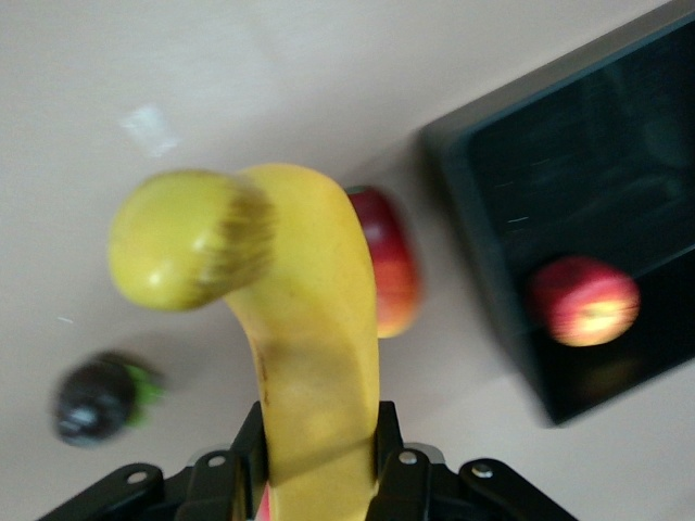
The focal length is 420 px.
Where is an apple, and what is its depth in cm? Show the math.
Location: (584, 299)
Opposite edges: (581, 255), (587, 345)
Apparent size = √((587 − 581)² + (345 − 255)²) = 90 px
Physical size ≈ 7.3 cm
Depth = focal length × physical size ÷ apparent size = 420 × 7.3 ÷ 90 = 34.1 cm
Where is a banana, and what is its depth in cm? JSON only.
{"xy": [266, 239], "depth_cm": 11.6}
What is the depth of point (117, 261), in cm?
9.5
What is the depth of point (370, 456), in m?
0.138
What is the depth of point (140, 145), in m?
0.288
